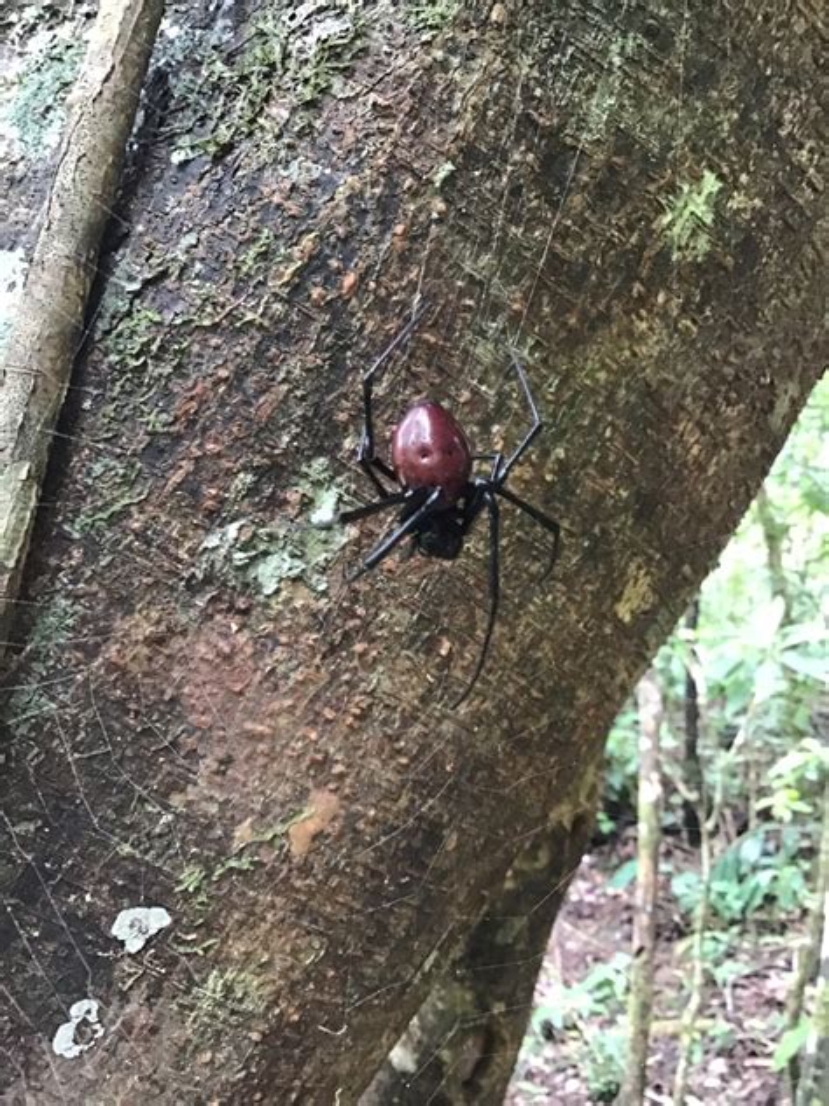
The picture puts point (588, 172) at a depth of one hundred eighty-one centimetres.
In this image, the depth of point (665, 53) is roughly one hundred eighty-two centimetres.
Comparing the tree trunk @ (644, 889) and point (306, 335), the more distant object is the tree trunk @ (644, 889).
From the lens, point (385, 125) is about one hundred eighty centimetres away.
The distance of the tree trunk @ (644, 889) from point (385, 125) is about two hundred twenty-four centimetres.
